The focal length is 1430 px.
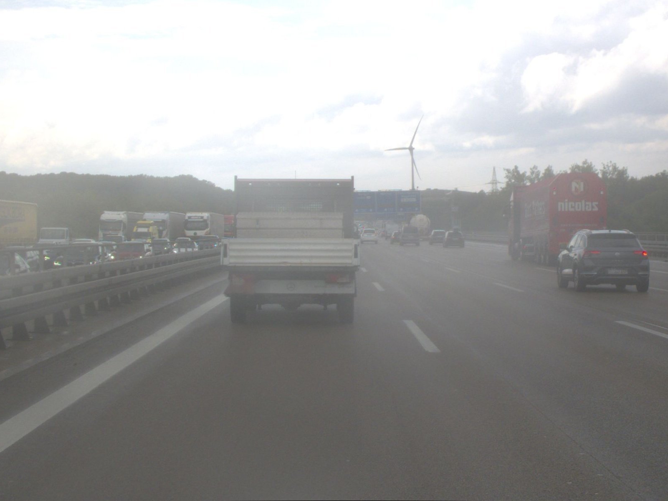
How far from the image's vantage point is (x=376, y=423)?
37.3 feet

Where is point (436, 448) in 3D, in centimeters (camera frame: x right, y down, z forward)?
(72, 138, 1003)

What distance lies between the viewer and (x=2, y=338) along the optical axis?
55.0 feet

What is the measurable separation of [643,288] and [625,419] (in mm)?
22201

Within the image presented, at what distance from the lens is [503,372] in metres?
15.2

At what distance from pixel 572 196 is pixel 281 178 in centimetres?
3976

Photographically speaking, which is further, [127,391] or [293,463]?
[127,391]

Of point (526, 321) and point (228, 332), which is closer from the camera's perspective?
point (228, 332)

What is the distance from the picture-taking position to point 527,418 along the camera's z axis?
1159cm

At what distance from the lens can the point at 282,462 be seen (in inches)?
370

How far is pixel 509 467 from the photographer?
921cm

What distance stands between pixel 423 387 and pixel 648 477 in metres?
5.12

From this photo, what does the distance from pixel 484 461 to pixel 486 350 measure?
8.65 metres

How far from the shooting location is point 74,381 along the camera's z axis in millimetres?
14262

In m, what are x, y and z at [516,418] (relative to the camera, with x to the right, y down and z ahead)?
(1.50, 1.37, 11.75)

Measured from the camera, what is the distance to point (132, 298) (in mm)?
27121

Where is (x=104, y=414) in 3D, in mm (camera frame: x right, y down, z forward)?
(-1883, 1339, 11735)

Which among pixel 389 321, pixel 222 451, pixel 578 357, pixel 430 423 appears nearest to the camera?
pixel 222 451

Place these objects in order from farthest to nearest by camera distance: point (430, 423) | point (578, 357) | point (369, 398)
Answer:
point (578, 357)
point (369, 398)
point (430, 423)

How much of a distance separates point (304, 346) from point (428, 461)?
1019cm

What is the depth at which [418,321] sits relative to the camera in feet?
77.5

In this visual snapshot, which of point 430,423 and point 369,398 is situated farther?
point 369,398

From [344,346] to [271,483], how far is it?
431 inches
